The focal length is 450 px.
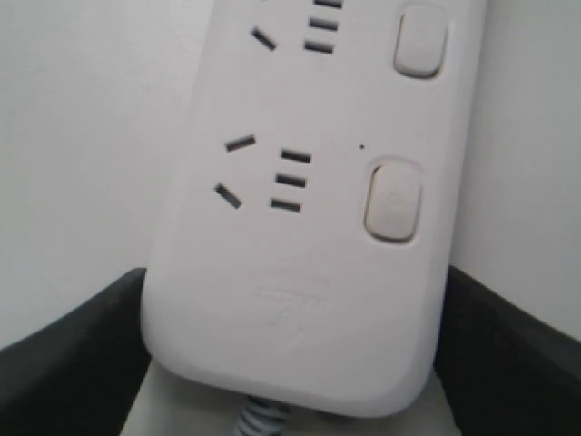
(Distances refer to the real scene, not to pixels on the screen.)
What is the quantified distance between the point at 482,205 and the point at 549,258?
0.024 meters

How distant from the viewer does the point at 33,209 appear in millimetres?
133

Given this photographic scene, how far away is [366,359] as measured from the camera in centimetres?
9.6

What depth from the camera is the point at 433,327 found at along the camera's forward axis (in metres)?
0.100

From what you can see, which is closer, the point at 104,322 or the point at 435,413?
the point at 104,322

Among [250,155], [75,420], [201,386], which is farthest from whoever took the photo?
[201,386]

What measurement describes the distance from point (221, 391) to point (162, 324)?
1.52 inches

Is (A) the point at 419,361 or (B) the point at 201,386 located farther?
(B) the point at 201,386

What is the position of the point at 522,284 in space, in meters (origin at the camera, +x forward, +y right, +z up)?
(0.132, 0.068, -0.025)

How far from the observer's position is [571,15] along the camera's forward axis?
146mm

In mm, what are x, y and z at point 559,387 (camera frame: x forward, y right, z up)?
(74, 44, -31)

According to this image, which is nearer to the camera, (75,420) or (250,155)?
(75,420)

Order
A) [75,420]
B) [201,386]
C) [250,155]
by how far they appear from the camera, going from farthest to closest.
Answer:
[201,386]
[250,155]
[75,420]

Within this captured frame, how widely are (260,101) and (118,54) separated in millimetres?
61

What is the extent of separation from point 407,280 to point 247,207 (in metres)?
0.039

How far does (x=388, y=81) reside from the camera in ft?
0.362

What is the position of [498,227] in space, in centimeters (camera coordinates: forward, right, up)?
(13.4, 6.3, -0.9)

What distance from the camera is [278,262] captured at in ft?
0.328

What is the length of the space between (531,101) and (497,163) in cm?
2.3

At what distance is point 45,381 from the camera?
7.3cm

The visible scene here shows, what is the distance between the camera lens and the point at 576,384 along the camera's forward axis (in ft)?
0.232

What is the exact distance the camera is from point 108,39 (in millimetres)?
142

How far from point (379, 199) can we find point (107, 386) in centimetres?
7.1
